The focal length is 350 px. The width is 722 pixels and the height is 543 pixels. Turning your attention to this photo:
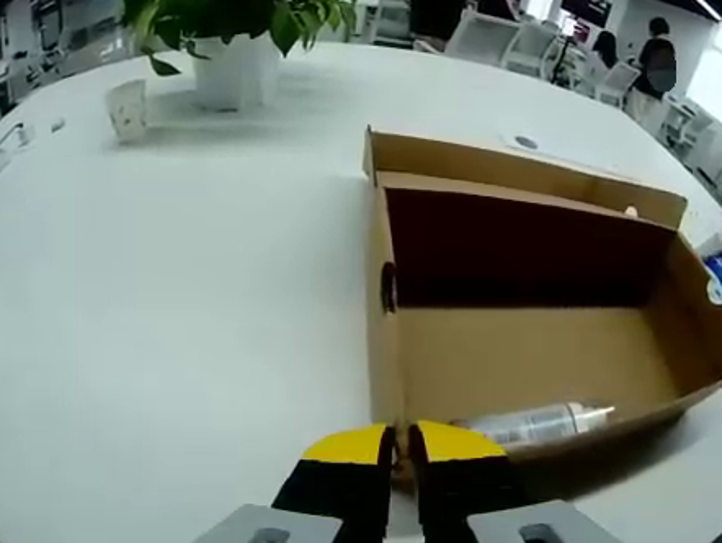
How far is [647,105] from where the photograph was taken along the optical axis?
82.91 inches

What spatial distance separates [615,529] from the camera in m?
0.136

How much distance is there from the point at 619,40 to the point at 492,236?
23.476ft

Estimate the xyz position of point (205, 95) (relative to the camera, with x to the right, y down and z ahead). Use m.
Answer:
(-0.256, -0.274, 0.458)

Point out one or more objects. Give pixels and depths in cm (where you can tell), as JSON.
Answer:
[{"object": "clear bottle", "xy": [536, 422]}, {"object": "shoe box", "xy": [523, 316], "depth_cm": 24.3}]

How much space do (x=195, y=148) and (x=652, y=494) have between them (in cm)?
60.2

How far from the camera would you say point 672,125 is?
8.813ft

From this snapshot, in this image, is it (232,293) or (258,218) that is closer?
(232,293)

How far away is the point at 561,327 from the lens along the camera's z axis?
0.781ft

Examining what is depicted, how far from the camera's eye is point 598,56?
2.060 m

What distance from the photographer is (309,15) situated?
14.44 inches

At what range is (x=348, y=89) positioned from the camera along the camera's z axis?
566 millimetres

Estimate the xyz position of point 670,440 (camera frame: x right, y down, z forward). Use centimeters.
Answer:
(25.3, 14.6, 17.4)

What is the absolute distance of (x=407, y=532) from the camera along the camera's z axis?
15.3 centimetres

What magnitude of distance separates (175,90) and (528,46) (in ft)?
8.764

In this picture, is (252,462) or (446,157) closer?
(252,462)

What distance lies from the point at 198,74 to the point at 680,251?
652 millimetres

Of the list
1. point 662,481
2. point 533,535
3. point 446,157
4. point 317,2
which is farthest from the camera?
point 317,2
